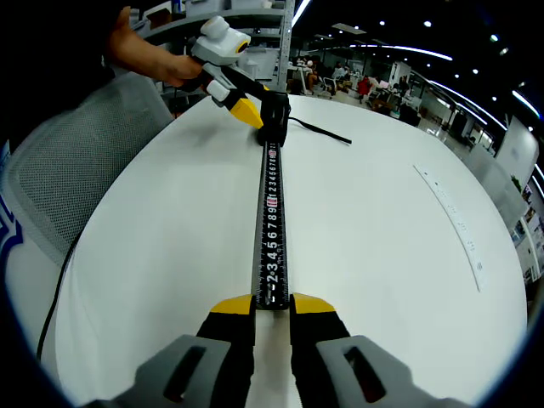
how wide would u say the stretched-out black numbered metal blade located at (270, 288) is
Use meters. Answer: 0.025m, roughly.
